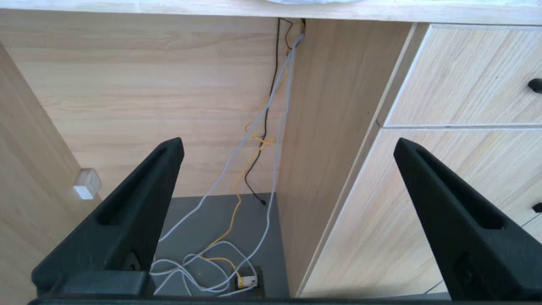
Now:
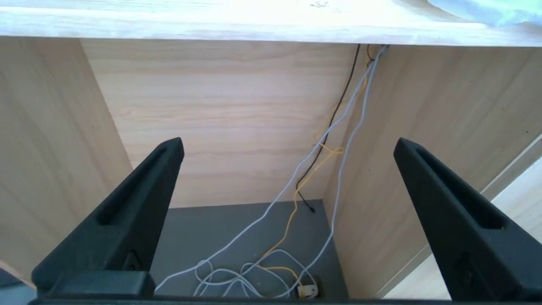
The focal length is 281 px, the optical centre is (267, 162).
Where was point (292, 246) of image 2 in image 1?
[236, 237]
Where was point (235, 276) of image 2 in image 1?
[175, 266]
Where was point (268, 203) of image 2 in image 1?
[220, 196]
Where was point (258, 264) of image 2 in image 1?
[201, 255]
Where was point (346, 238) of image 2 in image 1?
[286, 230]
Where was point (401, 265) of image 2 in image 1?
[312, 255]
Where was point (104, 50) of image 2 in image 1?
[19, 38]
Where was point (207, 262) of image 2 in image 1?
hidden
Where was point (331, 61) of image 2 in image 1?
[254, 51]
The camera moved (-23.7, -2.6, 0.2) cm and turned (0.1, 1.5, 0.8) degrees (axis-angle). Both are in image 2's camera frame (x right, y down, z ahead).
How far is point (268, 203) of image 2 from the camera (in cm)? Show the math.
Match in image 1: (220, 196)
Lens distortion: small
Corrected for the turn = (220, 196) rotated by (-0.1, -1.5, -0.8) degrees = (213, 197)
Disparity in x = 213 - 268 = -55 px
Pixels from centre = 213 - 267 = -54 px
Depth = (focal length * move right - pixels from centre * move ahead) / disparity = (281 * (-23.7) - (-54) * 0.2) / (-55) = (-6659.7 - (-10.8)) / (-55) = -6648.9 / (-55) = 120.9 cm
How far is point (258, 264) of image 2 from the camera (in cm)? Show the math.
Match in image 1: (201, 255)
Lens distortion: small
Corrected for the turn = (201, 255) rotated by (-0.1, -1.5, -0.8) degrees = (194, 257)
Disparity in x = 194 - 258 = -64 px
Pixels from centre = 194 - 267 = -73 px
Depth = (focal length * move right - pixels from centre * move ahead) / disparity = (281 * (-23.7) - (-73) * 0.2) / (-64) = (-6659.7 - (-14.6)) / (-64) = -6645.1 / (-64) = 103.8 cm
